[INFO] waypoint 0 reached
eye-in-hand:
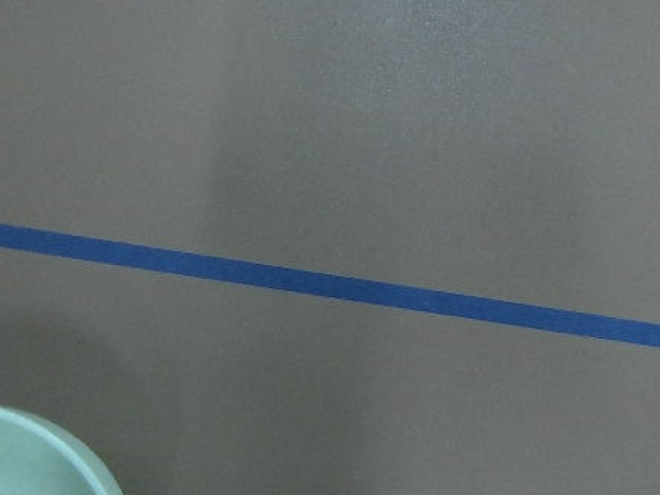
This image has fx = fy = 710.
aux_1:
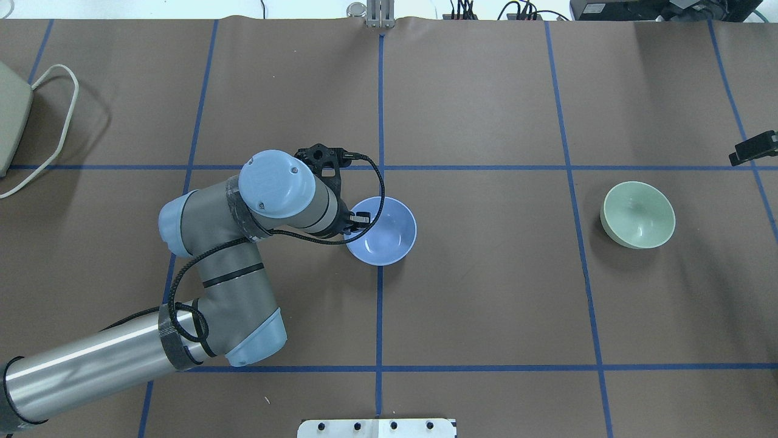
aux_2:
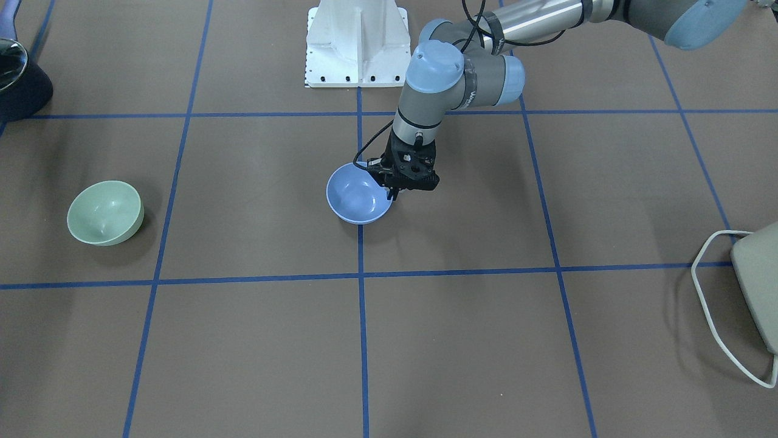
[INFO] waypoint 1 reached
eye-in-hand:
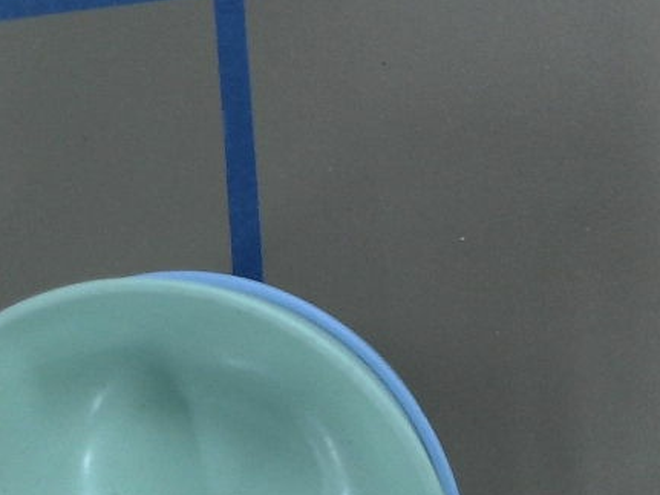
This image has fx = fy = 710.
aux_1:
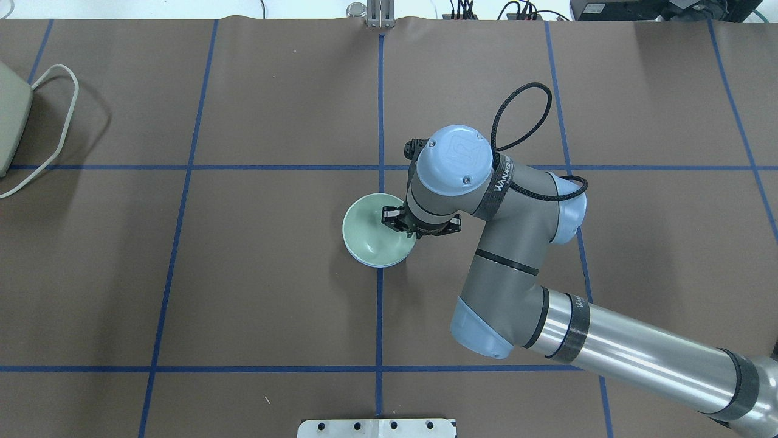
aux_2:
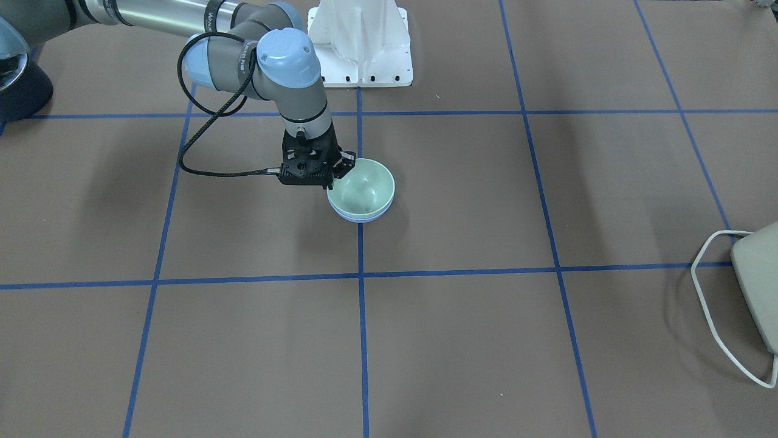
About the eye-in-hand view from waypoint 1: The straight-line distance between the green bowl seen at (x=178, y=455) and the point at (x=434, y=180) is 10.9 centimetres.
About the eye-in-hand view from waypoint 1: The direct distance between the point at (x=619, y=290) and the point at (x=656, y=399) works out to 3.4 centimetres.
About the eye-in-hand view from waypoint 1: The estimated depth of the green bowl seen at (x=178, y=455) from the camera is 20.7 centimetres.
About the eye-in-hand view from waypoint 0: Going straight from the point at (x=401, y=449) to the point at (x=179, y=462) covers 9.4 centimetres.
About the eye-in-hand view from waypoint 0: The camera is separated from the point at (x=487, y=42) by 31.7 centimetres.
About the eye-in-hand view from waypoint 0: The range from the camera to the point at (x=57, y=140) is 32.4 centimetres.
